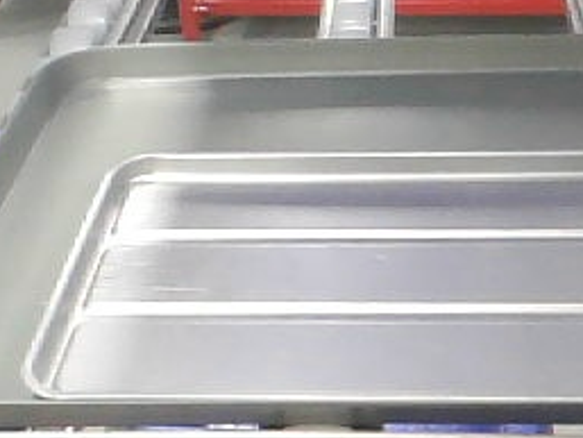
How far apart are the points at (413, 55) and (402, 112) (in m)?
0.042
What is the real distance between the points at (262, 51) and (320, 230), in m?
0.147
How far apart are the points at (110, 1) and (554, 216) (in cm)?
33.8
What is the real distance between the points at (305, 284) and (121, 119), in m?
0.162
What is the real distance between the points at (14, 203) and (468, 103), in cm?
20.9
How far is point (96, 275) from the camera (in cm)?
41.2
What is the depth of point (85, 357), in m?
0.378
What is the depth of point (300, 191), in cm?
47.1
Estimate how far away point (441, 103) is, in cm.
52.8
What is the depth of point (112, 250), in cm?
42.8
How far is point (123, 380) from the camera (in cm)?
36.8
